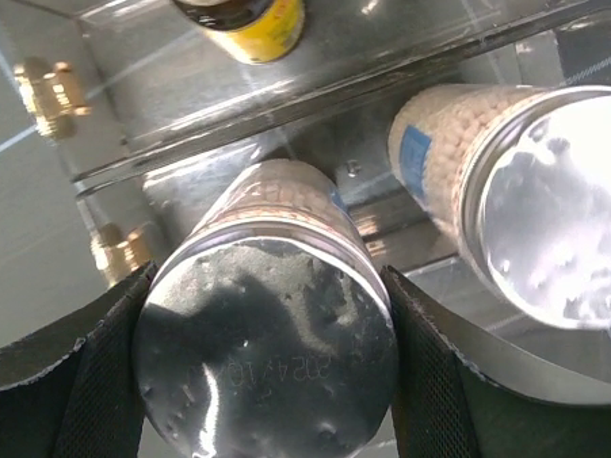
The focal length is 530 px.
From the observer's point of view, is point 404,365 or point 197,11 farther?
point 197,11

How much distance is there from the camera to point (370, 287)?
0.375 ft

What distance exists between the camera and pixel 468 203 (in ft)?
0.43

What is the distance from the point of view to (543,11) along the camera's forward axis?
0.25 metres

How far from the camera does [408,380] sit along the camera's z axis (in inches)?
4.55

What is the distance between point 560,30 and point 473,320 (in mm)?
154

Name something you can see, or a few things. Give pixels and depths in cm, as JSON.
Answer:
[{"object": "white blue-labelled bottle", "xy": [268, 354], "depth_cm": 11.5}]

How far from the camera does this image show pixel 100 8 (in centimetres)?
25.3

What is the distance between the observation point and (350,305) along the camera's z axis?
0.374 ft

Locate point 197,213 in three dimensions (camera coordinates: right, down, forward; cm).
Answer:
(-5.8, -0.8, 28.2)

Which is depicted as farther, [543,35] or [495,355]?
[543,35]

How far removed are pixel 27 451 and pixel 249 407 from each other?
0.06 m

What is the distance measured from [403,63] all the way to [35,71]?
0.551 feet

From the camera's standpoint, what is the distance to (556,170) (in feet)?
0.40

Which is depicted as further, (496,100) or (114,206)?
(114,206)

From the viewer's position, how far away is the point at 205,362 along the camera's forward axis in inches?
4.56

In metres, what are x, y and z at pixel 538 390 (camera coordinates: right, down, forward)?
(0.028, 0.020, 0.066)

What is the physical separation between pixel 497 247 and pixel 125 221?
0.607 ft
